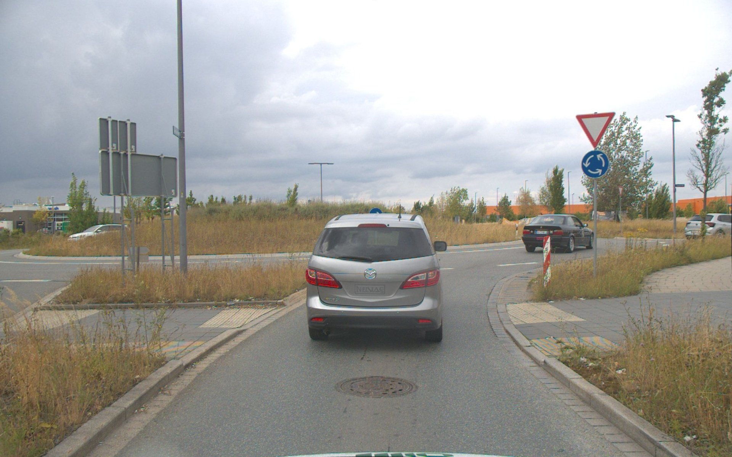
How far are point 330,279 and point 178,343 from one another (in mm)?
1999

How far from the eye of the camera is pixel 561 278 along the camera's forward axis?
12604 millimetres

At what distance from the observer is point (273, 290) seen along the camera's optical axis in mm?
11336

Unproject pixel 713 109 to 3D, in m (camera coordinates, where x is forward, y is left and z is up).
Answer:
(21.65, -12.03, 3.85)

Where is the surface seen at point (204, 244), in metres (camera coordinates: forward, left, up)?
(23.21, 6.32, -0.72)

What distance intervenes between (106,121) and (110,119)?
0.34 ft

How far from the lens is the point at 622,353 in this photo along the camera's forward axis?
6.33 metres

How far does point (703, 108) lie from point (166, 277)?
19.5 m

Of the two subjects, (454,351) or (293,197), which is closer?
(454,351)

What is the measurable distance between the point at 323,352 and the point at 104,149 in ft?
26.4

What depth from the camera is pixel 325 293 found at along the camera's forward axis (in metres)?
7.25

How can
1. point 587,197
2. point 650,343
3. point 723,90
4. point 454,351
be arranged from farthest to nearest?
point 587,197 → point 723,90 → point 454,351 → point 650,343

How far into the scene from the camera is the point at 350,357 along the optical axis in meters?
7.11

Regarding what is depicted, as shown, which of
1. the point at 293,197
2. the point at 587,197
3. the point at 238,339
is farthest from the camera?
the point at 587,197

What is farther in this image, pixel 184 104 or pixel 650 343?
pixel 184 104

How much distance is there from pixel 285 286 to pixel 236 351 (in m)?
5.04

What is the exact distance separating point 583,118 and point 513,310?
17.9 ft

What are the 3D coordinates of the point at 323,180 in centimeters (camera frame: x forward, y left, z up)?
(6191, 494, 423)

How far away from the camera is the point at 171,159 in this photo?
14.2 meters

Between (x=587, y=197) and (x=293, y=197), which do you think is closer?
(x=293, y=197)

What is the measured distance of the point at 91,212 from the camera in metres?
61.6

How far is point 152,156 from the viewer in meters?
13.7

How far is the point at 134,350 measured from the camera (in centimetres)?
591
